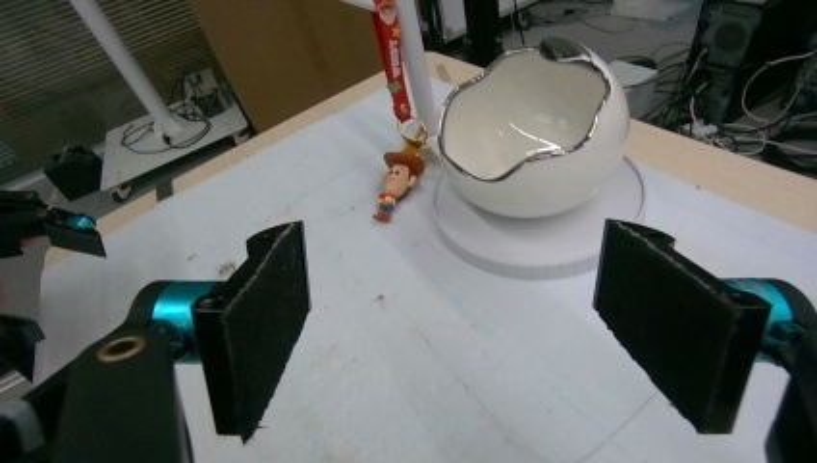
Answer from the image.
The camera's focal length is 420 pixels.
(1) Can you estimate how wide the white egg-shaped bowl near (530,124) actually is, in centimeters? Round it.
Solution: 12 centimeters
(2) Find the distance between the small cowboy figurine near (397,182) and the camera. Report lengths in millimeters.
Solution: 381 millimeters
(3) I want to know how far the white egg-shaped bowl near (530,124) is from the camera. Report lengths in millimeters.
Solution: 348 millimeters
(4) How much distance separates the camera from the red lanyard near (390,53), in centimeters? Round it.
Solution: 37 centimeters
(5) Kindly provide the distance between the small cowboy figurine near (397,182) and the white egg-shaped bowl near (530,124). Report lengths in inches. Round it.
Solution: 5 inches
